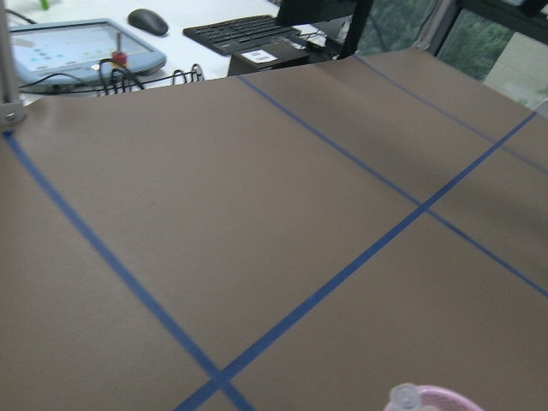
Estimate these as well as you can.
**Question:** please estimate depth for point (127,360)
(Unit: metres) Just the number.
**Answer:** 0.304

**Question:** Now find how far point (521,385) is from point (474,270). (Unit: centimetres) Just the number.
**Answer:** 13.4

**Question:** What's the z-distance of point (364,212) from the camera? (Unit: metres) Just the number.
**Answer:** 0.485

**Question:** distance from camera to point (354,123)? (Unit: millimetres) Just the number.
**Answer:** 613

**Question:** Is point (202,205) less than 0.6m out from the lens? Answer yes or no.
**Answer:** yes

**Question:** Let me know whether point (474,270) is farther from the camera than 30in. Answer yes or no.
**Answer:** no

